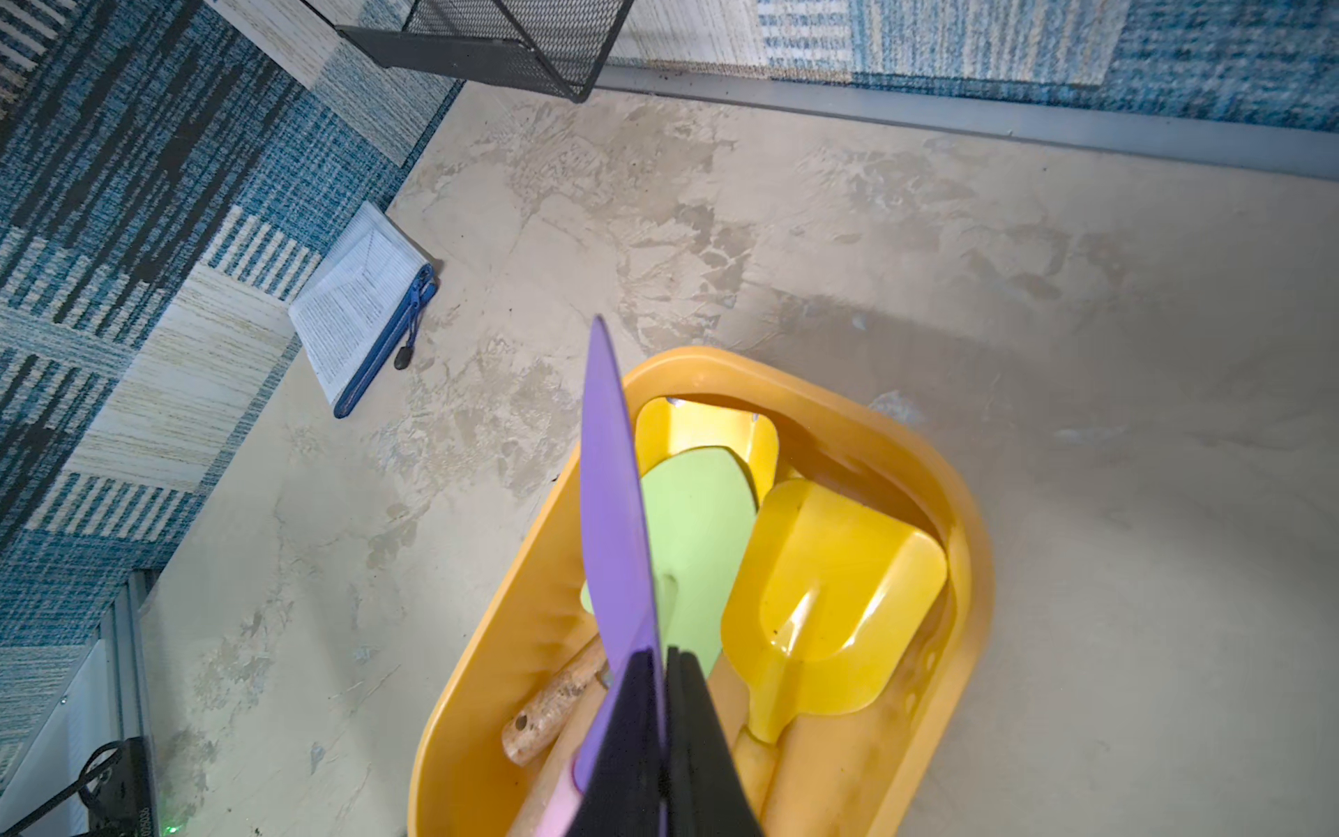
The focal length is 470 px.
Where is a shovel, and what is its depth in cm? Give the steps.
Position in the image: (844, 573)
Opposite edges: (723, 616), (878, 694)
Size in the image = √((878 − 723)² + (694 − 616)²) = 174 px
Actual size ≈ 6.8 cm
Depth = focal length × actual size / size in the image = 470 × 6.8 / 174 = 18.4 cm
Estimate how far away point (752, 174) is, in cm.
31.4
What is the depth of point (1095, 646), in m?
0.17
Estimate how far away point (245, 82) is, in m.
0.48
